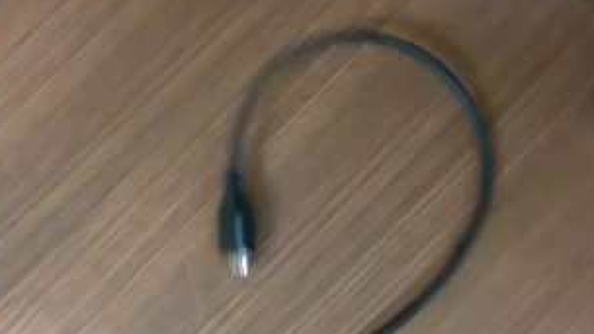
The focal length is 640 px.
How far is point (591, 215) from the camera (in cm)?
30.5
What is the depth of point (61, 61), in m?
0.36
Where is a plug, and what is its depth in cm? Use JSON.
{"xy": [233, 208], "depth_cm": 32.5}
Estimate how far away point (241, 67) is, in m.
0.34
